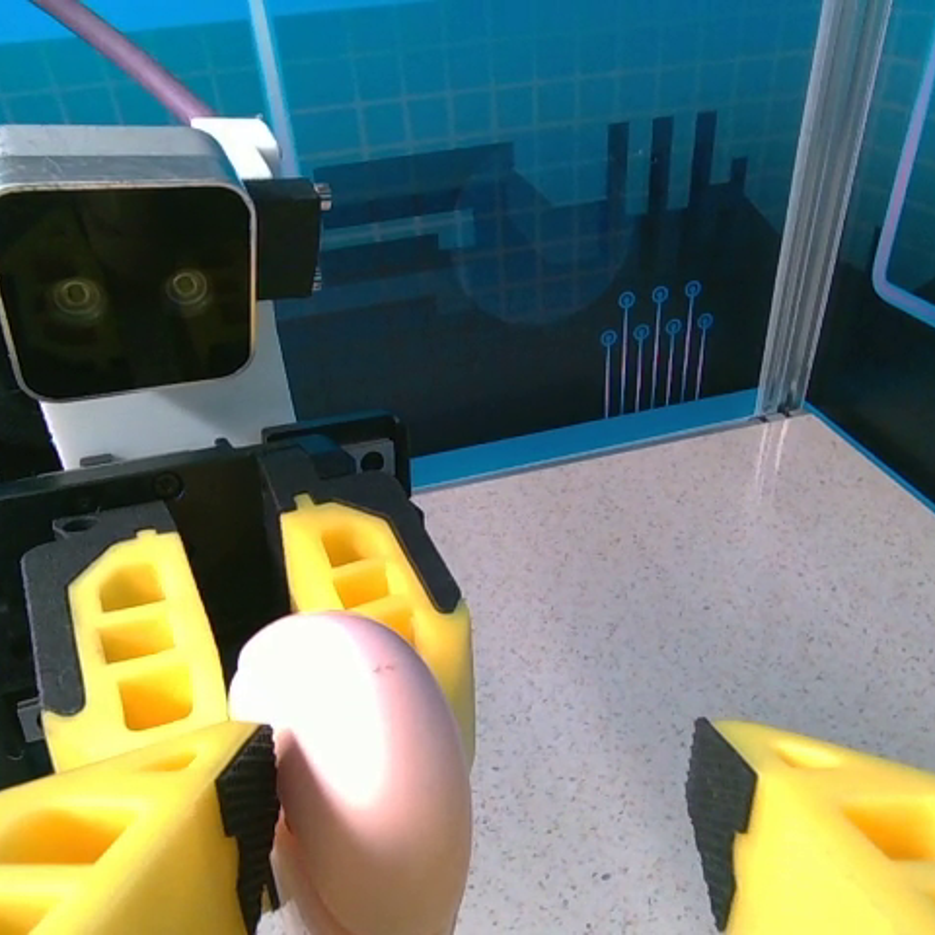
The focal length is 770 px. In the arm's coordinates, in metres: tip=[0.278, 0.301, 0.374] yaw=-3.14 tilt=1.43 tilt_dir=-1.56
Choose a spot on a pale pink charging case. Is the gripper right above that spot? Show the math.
Pale pink charging case: pixel (363, 780)
Spot straight below the gripper: (483, 759)
Gap right in the image ≈ -0.014 m
Gap up in the image ≈ -0.004 m
Image right, in the arm's axes = (cos(yaw), sin(yaw)) = (cos(-3.14), sin(-3.14)) = (-1.000, -0.002)
Image up, in the arm's axes = (-sin(yaw), cos(yaw)) = (0.002, -1.000)
Move = gap right * image right + gap up * image up = -0.014 * (-1.000, -0.002) + (-0.004) * (0.002, -1.000) = (0.014, 0.004) m
New position = tip + move = (0.278, 0.301) + (0.014, 0.004) = (0.292, 0.305) m
Distance to move = sqrt(0.014^2 + 0.004^2) = 0.015 m
Lined up (within 0.02 m)? 0.015 < 0.02, so yes
